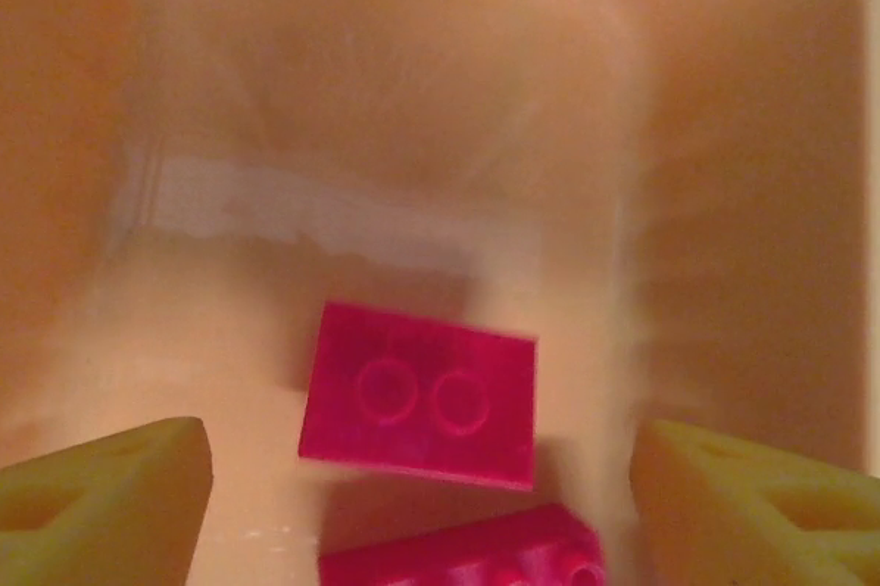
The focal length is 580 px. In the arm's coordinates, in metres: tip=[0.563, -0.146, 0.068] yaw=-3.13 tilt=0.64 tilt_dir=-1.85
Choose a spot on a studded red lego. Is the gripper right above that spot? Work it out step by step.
Studded red lego: pixel (426, 398)
Where the gripper would land: (392, 421)
Gap right in the image ≈ 0.007 m
Gap up in the image ≈ 0.005 m
Image right, in the arm's axes = (cos(yaw), sin(yaw)) = (cos(-3.13), sin(-3.13)) = (-1.000, -0.012)
Image up, in the arm's axes = (-sin(yaw), cos(yaw)) = (0.012, -1.000)
Move = gap right · image right + gap up · image up = 0.007 · (-1.000, -0.012) + 0.005 · (0.012, -1.000) = (-0.007, -0.005) m
Target = tip + move = (0.563, -0.146) + (-0.007, -0.005) = (0.556, -0.151) m
Distance to move = √((-0.007)² + (-0.005)²) = 0.009 m
Lined up (within 0.02 m)? 0.009 < 0.02, so yes
